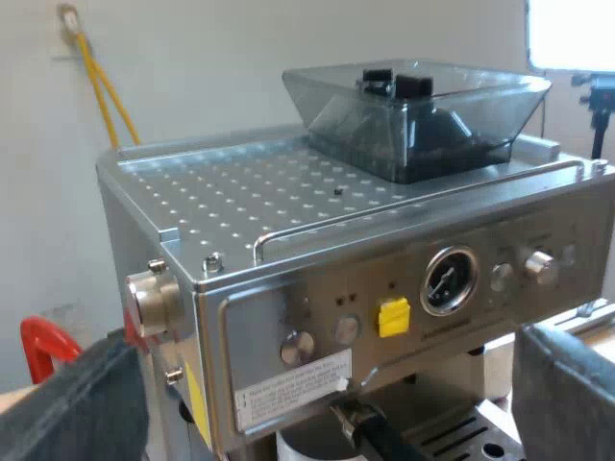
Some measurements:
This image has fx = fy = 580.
When pixel 261,31 and pixel 393,263 are compared by distance to the camera, the closer is pixel 393,263.
When pixel 433,173 and pixel 253,231 are compared by distance to the camera, the closer is pixel 253,231.
From the lens, pixel 425,150 is about 393 mm away.
In this image, the depth of pixel 417,114 is roughly 379 mm.
